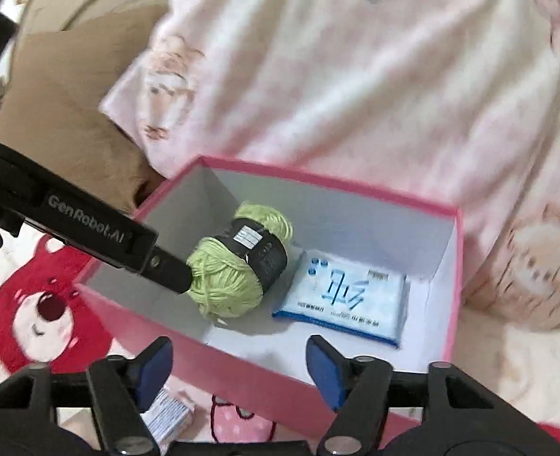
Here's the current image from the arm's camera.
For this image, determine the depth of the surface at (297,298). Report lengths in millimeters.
About 335 millimeters
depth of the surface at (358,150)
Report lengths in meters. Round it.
About 0.35 meters
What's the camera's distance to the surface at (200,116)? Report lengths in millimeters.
About 386 millimeters
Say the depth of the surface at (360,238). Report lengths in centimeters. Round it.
About 36 centimeters
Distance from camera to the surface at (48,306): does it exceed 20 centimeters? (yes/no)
Yes
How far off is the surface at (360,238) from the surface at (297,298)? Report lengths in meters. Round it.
About 0.09 meters
